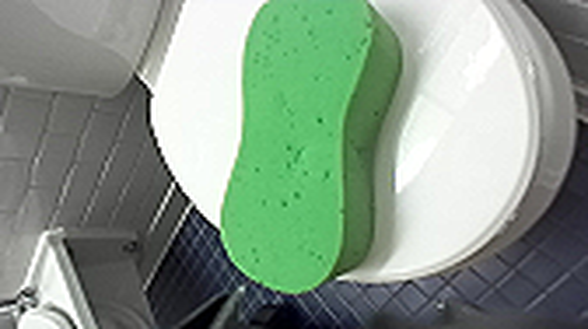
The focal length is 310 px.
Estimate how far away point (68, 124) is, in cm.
71.1
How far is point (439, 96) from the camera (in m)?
0.225
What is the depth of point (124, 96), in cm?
75.6
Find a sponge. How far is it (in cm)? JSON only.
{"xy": [302, 141], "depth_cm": 22.5}
